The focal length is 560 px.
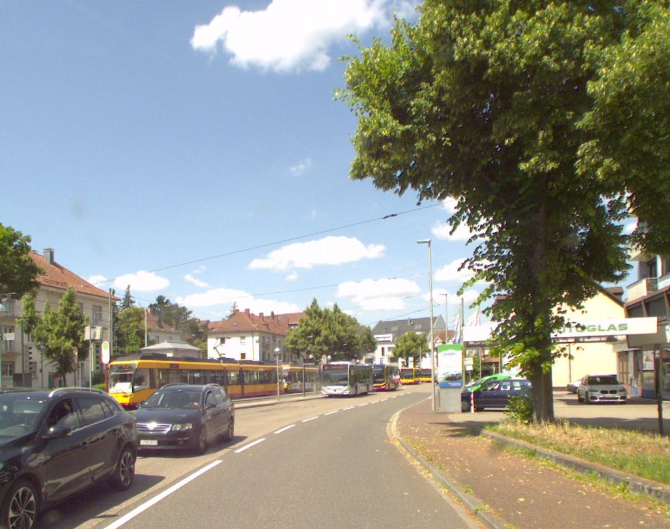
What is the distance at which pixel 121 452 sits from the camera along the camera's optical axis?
7.30m

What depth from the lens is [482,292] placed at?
13.5 m

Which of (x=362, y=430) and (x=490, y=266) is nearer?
(x=490, y=266)

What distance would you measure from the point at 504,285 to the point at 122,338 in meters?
69.1

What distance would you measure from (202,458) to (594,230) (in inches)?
405

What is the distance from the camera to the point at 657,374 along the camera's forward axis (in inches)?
1365

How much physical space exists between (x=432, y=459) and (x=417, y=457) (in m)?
0.65

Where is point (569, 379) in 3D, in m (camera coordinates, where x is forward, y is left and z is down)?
(58.12, -22.40, 11.44)

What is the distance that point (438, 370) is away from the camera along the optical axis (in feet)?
83.5

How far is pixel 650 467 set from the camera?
7.61 m

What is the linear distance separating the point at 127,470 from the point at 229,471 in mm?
1986

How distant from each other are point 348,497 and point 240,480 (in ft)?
6.02

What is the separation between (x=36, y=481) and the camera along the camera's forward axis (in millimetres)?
4997

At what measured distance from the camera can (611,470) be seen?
25.8 feet

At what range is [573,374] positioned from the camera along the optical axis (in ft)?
191

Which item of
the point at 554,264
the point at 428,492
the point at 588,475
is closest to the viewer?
the point at 428,492

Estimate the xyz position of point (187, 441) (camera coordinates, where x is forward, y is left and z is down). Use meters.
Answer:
(10.81, 3.05, 3.56)

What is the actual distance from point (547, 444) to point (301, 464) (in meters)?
4.63

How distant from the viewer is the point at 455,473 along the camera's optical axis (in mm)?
8601

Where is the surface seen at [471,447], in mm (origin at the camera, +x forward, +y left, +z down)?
(12010, -2848, 3849)

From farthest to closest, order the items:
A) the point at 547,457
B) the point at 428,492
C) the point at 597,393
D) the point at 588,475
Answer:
the point at 597,393, the point at 547,457, the point at 588,475, the point at 428,492

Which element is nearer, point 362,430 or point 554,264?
point 554,264

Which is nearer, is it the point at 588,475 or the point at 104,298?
the point at 588,475
